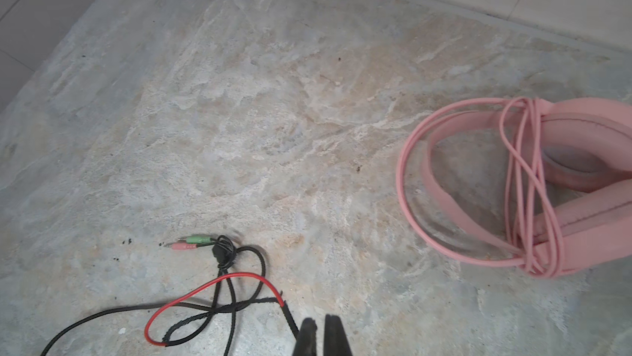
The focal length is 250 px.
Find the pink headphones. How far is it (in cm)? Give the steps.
Position in the image: (588, 144)
Opposite edges: (544, 277), (546, 100)
Span in the image = sqrt((546 - 544)^2 + (277 - 100)^2) = 177 px
True span ≈ 16.3 cm
Distance from the camera = focal length * true span / span in the image = 250 * 16.3 / 177 = 23.0 cm
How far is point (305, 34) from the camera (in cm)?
40.2
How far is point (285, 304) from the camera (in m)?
0.297
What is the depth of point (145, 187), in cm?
36.1
